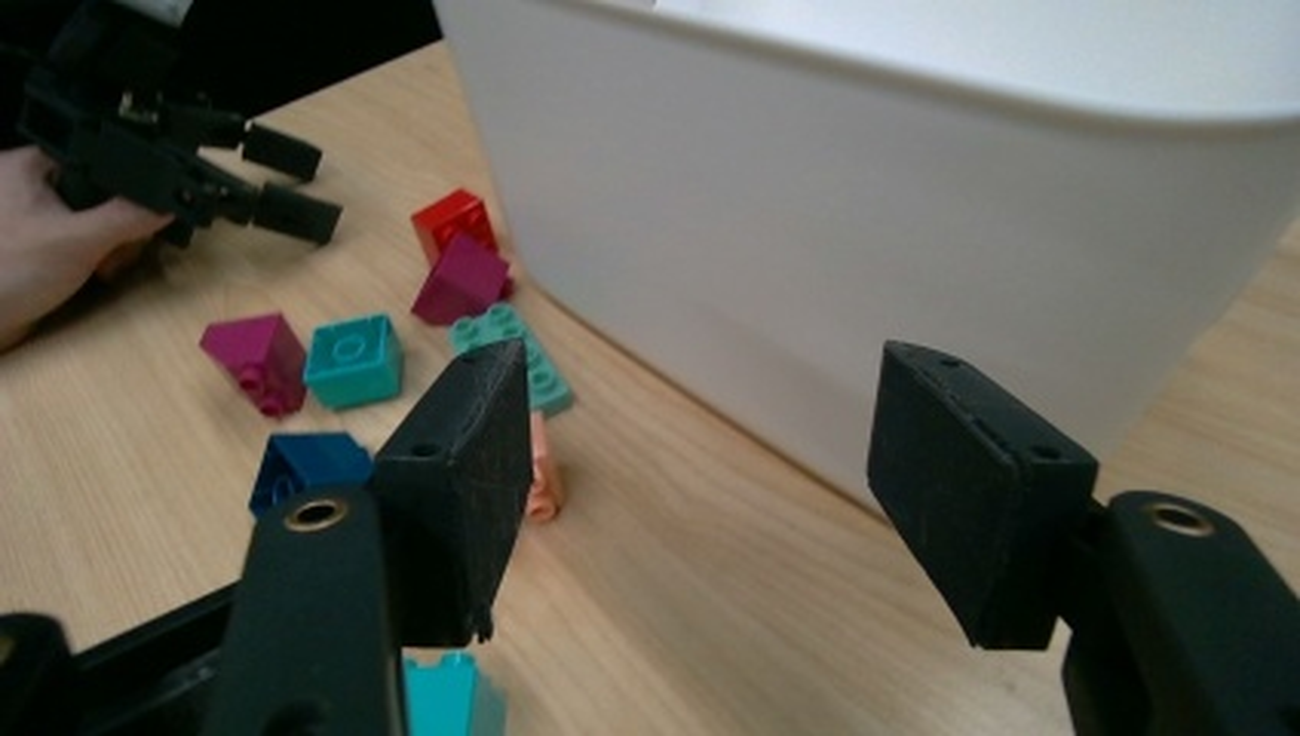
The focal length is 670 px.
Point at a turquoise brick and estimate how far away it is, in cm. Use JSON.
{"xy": [354, 360], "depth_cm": 26.8}
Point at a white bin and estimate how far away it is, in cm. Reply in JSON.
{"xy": [982, 179], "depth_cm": 11.7}
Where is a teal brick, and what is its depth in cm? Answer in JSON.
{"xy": [452, 697], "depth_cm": 16.7}
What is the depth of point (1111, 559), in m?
0.065
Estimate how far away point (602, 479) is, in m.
0.241
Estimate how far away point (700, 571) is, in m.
0.213
